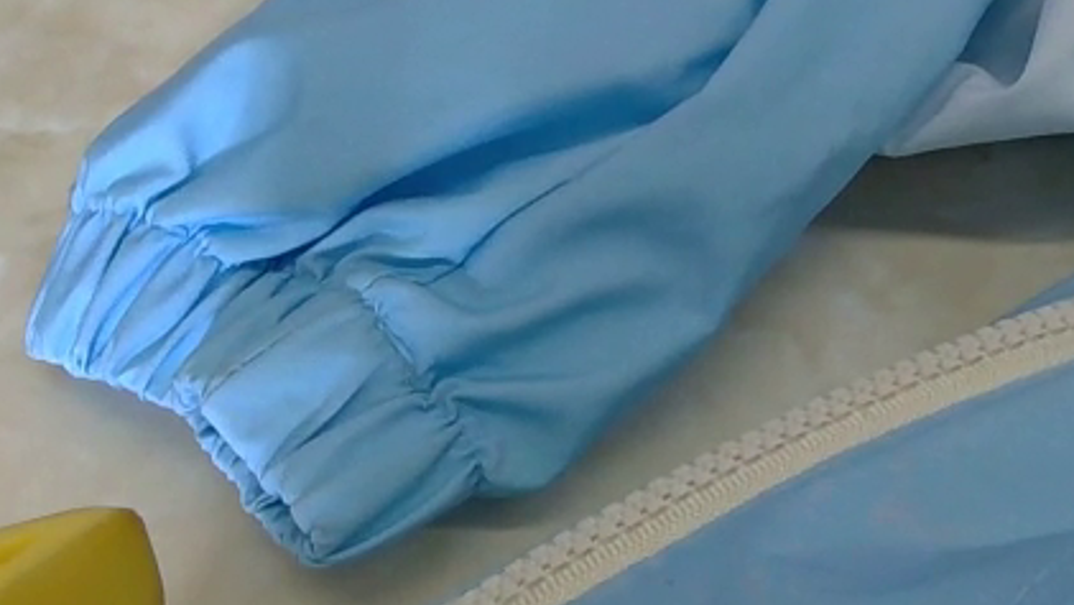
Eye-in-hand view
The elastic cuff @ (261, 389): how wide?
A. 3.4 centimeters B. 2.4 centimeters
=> A
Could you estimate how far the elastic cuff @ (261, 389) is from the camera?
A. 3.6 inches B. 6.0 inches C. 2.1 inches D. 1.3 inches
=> B
